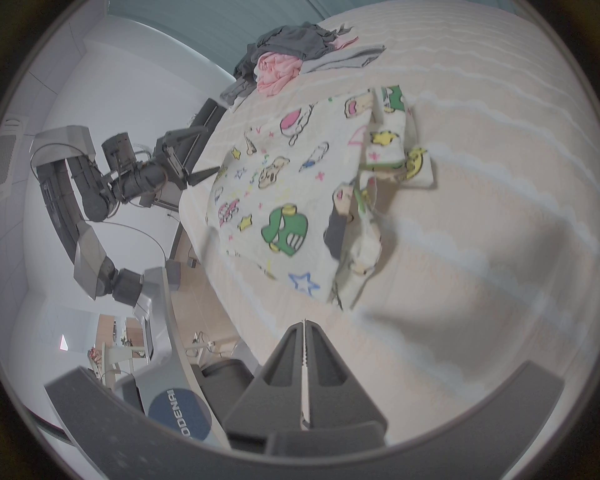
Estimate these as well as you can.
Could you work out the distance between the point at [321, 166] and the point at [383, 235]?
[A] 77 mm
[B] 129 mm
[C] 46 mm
A
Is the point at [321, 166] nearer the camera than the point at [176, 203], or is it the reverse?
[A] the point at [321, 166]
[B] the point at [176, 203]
A
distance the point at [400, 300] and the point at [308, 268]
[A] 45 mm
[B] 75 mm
B
